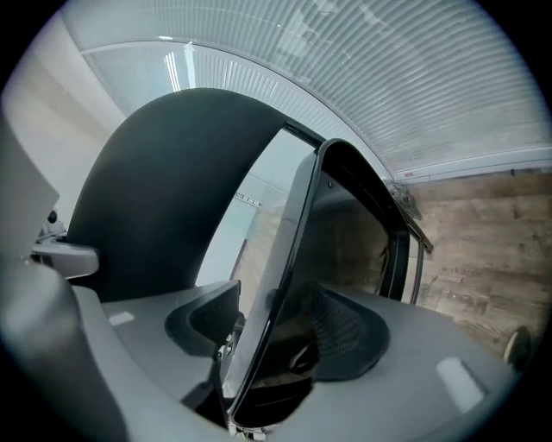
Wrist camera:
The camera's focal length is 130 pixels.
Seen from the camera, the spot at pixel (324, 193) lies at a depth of 13.8 centimetres.
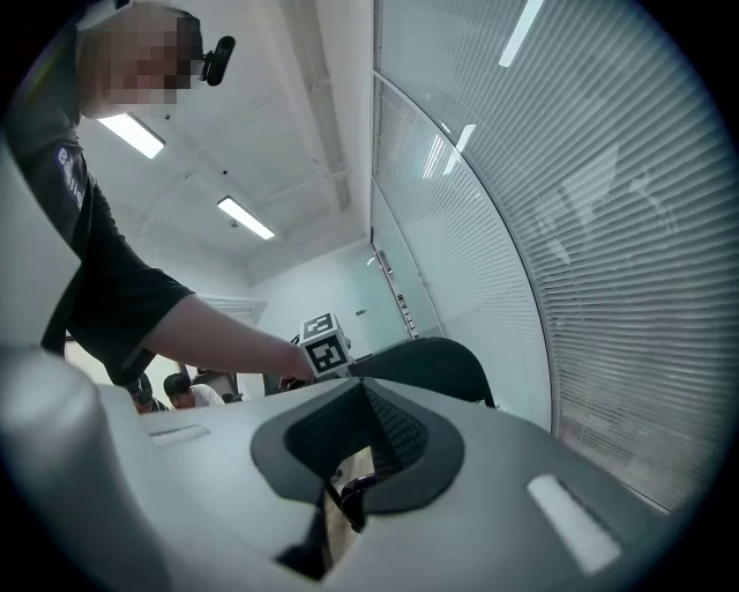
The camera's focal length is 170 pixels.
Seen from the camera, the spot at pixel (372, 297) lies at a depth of 377.3 centimetres.
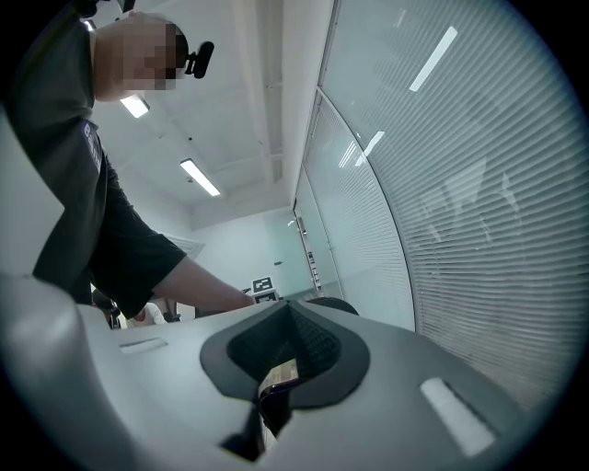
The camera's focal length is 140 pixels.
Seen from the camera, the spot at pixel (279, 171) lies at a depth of 377.0 centimetres.
